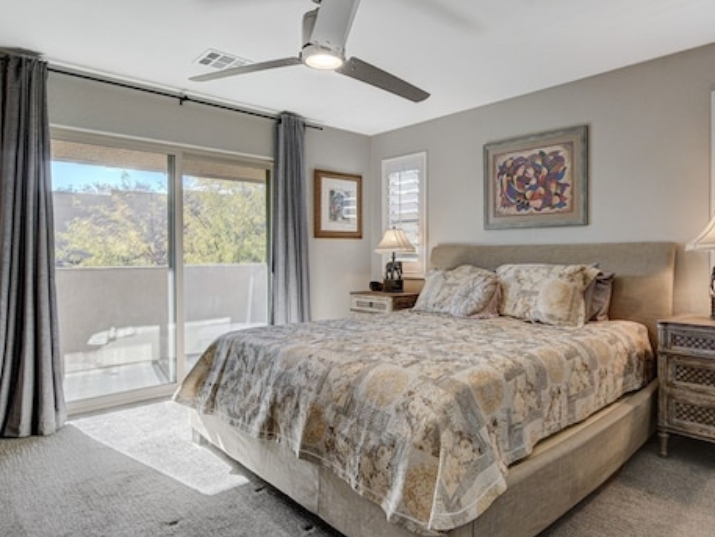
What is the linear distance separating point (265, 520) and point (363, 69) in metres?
2.31

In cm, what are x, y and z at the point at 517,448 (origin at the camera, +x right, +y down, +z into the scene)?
(64, 71, 186)

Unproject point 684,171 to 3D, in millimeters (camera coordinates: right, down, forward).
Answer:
(2252, -666, 3026)

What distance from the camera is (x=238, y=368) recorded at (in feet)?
8.71

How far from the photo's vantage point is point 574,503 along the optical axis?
212 cm

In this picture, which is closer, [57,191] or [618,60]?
[618,60]

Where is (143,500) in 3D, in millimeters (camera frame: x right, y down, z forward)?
(-1049, 1147, 2530)

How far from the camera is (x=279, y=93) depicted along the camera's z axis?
13.7 feet

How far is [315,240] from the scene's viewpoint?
5.12 metres

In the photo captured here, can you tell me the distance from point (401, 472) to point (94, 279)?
129 inches

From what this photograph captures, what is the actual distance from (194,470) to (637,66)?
3.98 m

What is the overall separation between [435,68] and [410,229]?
1955 mm

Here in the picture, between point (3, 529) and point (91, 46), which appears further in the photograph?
point (91, 46)

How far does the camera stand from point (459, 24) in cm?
278

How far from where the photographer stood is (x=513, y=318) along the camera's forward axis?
325 centimetres

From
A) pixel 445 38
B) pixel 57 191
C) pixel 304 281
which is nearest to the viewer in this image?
pixel 445 38

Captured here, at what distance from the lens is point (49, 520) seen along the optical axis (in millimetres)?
2376

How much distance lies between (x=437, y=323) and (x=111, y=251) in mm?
2718

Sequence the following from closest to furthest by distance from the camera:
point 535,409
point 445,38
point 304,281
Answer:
point 535,409, point 445,38, point 304,281

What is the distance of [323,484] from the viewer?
6.90 ft

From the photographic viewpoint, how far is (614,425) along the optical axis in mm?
2380

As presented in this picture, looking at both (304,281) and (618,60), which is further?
(304,281)

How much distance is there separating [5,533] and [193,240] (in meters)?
2.57
